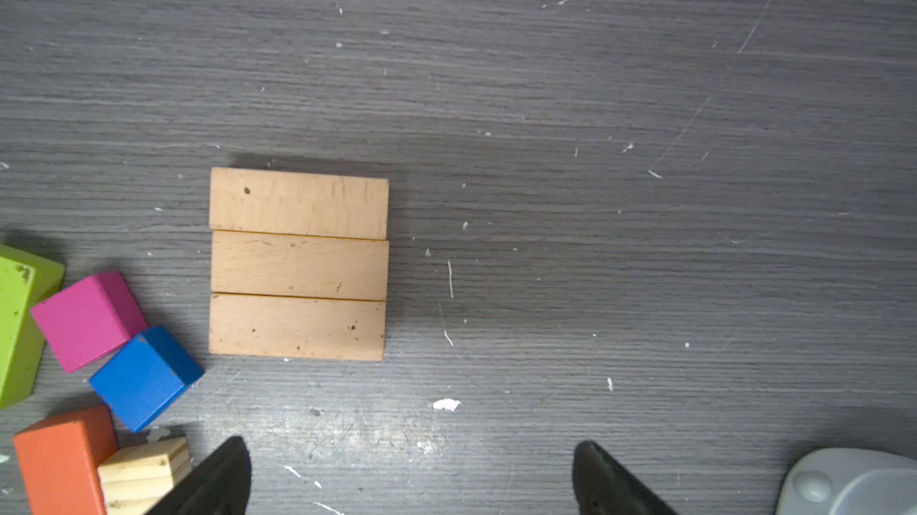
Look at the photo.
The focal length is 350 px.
If you read the photo like a line of English text, does the small tan cube at (142, 470) come after or before the middle?
before

Would it be wrong to say the gripper is to the left of the orange block at (66, 444) in the wrist camera image?
yes

After a vertical flip (top swapped with bottom), which half of the image would the small tan cube at (142, 470) be in, left or right?
left

Where, left or right, would the dark blue cube at (153, 370) be in a top-bottom flipped copy of the picture?
left

